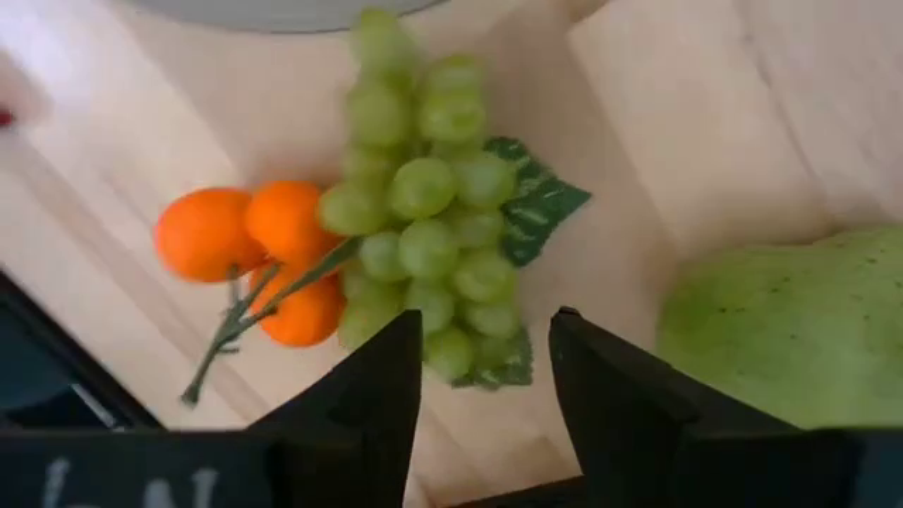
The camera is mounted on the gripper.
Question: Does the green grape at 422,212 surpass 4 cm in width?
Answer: no

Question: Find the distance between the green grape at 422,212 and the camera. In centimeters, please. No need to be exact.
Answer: about 14 cm

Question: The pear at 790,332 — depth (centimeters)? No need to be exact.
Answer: about 13 cm

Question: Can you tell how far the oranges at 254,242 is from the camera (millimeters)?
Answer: about 184 mm

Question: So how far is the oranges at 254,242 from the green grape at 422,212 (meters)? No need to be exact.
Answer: about 0.08 m

